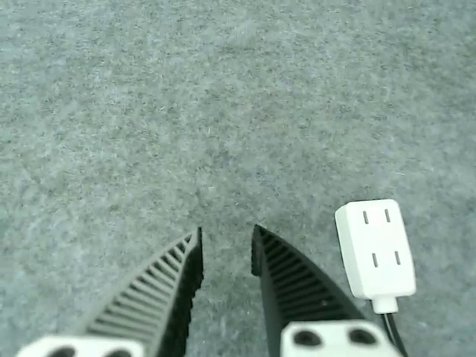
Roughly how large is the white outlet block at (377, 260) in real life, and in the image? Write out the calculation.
True span ≈ 5.6 cm
Edge pixels: (363, 201), (390, 311)
Apparent span = √((390 − 363)² + (311 − 201)²) = 113 px
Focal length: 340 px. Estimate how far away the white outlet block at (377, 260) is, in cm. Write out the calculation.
Depth = focal length × true span ÷ apparent span = 340 × 5.6 ÷ 113 = 16.8 cm
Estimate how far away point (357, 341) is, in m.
0.079
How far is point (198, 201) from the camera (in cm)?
19.6
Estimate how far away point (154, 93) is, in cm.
22.9
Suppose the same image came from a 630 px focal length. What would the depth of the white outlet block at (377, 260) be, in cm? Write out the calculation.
Depth = focal length × true span ÷ apparent span = 630 × 5.6 ÷ 113 = 31.2 cm
